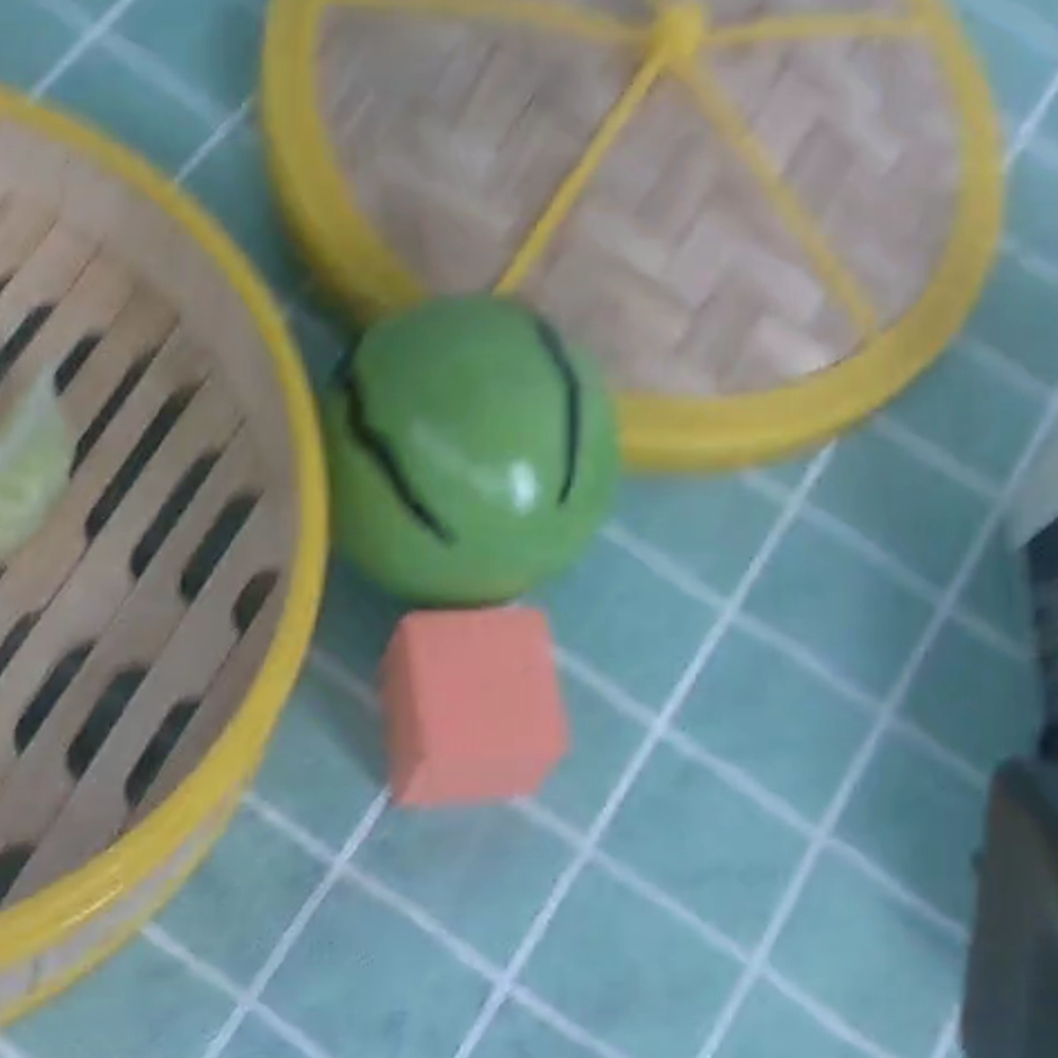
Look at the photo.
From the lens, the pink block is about 46.7 centimeters away.
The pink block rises 3.3 centimeters from the table.
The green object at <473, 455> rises 7.6 centimeters from the table.
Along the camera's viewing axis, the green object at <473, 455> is 45.1 centimeters out.
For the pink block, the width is 4.0 centimeters.
